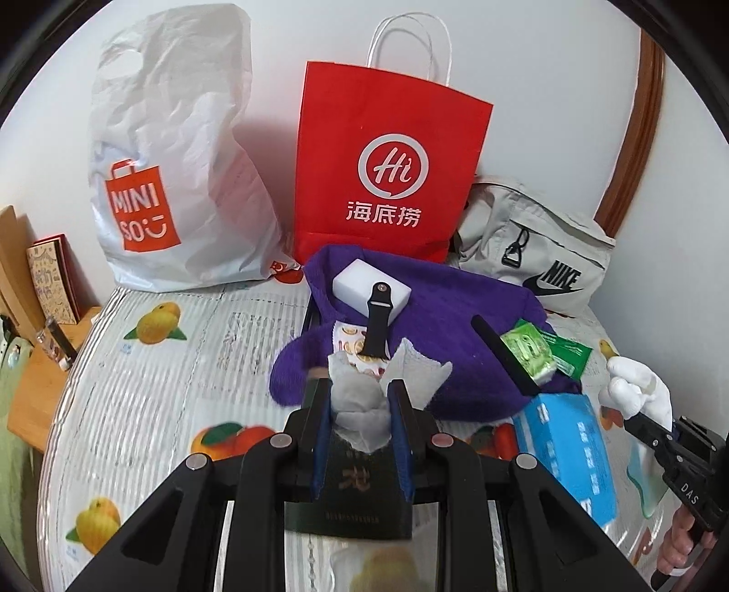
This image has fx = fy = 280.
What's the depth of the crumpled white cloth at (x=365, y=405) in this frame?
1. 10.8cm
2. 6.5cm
1
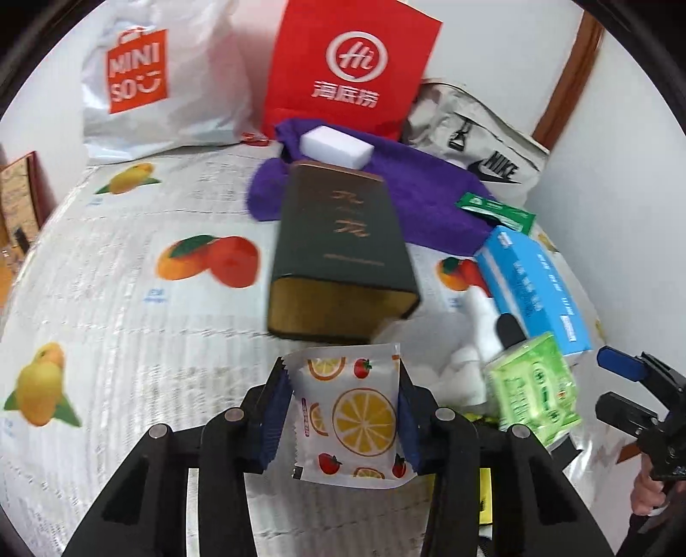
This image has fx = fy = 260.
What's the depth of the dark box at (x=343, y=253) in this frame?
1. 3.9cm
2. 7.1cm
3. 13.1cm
3
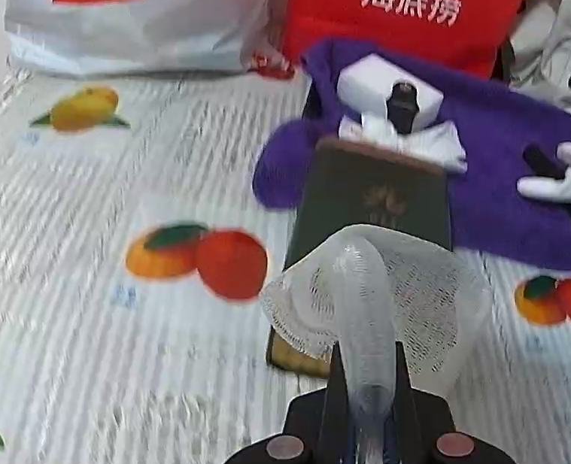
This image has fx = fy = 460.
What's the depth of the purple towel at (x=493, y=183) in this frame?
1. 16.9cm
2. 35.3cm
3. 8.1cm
2
